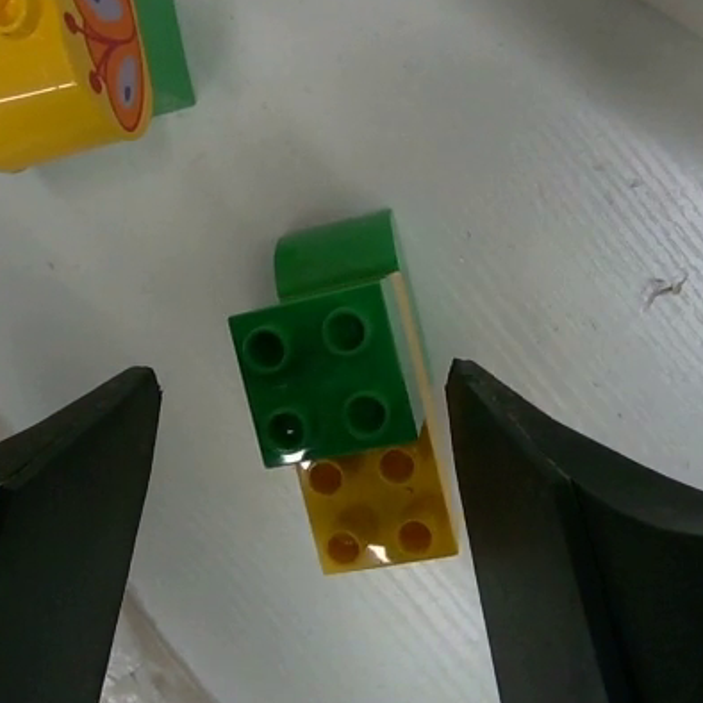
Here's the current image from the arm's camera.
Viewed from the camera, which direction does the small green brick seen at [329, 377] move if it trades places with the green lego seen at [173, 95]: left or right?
left
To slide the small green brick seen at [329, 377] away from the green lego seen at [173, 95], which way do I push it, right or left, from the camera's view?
right
